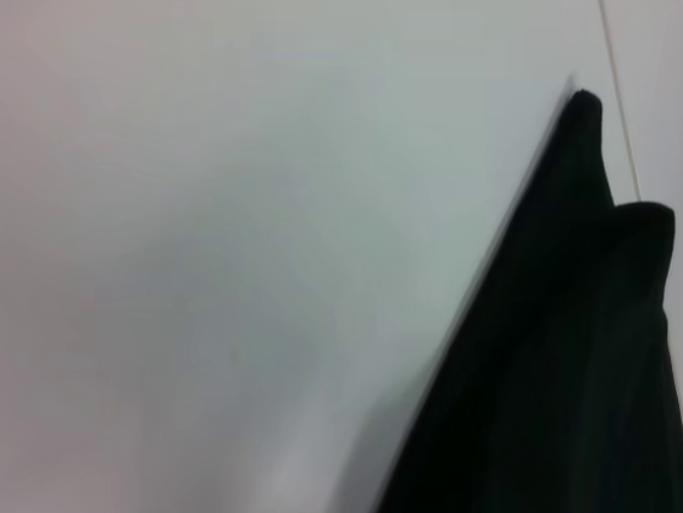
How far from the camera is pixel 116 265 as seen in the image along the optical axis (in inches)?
4.98

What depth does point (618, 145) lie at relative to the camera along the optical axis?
0.359 meters

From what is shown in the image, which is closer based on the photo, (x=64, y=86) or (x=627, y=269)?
(x=64, y=86)

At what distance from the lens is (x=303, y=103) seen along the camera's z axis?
167 mm

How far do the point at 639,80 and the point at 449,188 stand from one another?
0.688ft

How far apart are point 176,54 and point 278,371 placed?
6.9 cm

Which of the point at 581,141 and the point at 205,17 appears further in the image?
the point at 581,141

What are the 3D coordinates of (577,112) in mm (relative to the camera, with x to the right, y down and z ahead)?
(92, -56, 295)

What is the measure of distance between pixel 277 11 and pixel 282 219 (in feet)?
0.146

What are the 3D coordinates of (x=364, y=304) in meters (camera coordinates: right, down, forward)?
(0.006, 0.012, 0.188)

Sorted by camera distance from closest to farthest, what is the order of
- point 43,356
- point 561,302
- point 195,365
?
point 43,356, point 195,365, point 561,302

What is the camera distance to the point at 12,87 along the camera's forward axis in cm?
11.1

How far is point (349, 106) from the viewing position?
0.182 meters

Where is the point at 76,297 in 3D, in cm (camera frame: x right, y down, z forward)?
(-4.3, 0.7, 12.0)

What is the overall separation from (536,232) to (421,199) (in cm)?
7.2

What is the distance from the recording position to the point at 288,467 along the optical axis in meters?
0.164

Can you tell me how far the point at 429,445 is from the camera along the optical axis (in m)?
0.215

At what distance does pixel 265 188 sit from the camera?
0.515 ft

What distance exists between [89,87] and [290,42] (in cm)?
5.5

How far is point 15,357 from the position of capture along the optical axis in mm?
112

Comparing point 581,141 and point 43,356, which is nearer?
point 43,356

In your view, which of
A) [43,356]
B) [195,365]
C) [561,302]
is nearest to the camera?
[43,356]

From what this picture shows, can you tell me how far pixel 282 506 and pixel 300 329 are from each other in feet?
0.126
